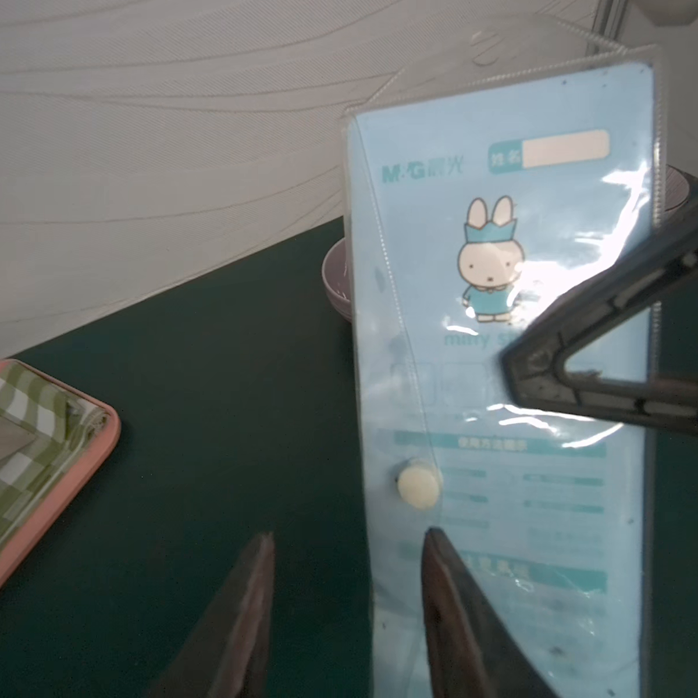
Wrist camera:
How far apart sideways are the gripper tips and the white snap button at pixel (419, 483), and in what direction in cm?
right: 2.2
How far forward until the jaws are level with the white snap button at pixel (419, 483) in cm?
2.6
